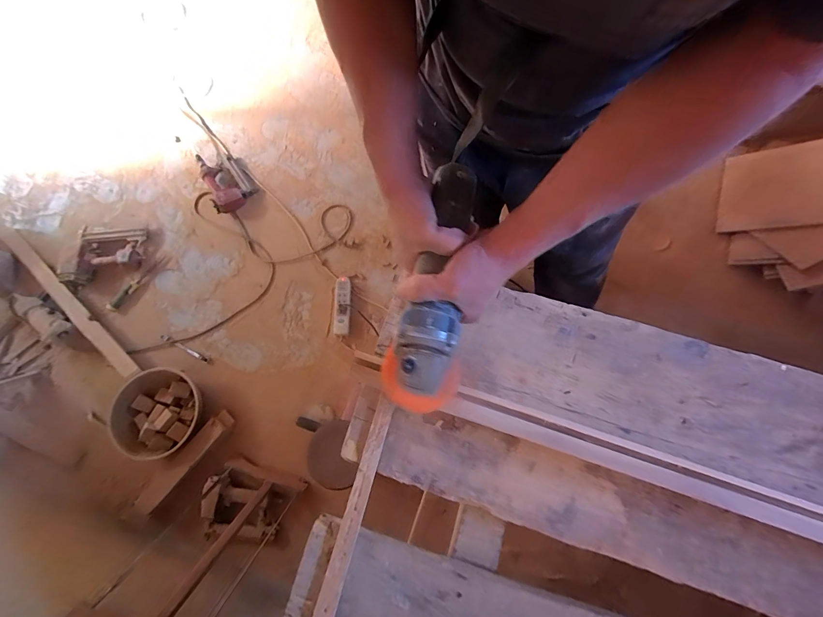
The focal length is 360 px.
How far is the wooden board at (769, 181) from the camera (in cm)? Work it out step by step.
Edge pixels: (720, 186), (822, 186)
Actual size parallel to the image plane ~ 34.8 cm
Size in pixels = 822 - 720 = 102 px
Depth = focal length * actual size / size in pixels = 360 * 34.8 / 102 = 122.8 cm
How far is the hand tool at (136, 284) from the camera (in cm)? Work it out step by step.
Edge pixels: (155, 259), (110, 311)
Actual size parallel to the image plane ~ 25.2 cm
Size in pixels = sqrt((155 - 110)**2 + (311 - 259)**2) = 69 px
Depth = focal length * actual size / size in pixels = 360 * 25.2 / 69 = 131.5 cm
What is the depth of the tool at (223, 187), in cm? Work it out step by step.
Edge pixels: (197, 154), (225, 213)
Actual size parallel to the image plane ~ 25.4 cm
Size in pixels = sqrt((225 - 197)**2 + (213 - 154)**2) = 65 px
Depth = focal length * actual size / size in pixels = 360 * 25.4 / 65 = 140.7 cm
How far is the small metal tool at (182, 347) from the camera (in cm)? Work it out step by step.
Edge pixels: (160, 336), (210, 361)
Actual size parallel to the image plane ~ 19.9 cm
Size in pixels = sqrt((210 - 160)**2 + (361 - 336)**2) = 56 px
Depth = focal length * actual size / size in pixels = 360 * 19.9 / 56 = 127.9 cm
